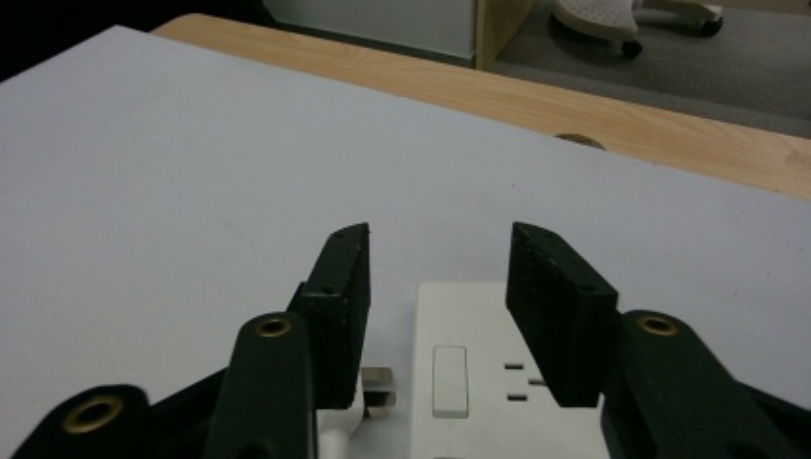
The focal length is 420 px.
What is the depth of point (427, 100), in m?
0.383
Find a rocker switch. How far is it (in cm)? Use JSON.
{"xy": [450, 379], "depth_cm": 17.0}
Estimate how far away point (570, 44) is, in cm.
162.8
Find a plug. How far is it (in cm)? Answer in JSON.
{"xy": [375, 391], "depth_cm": 17.9}
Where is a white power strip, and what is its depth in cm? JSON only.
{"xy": [479, 381], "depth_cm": 17.0}
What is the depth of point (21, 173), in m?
0.328
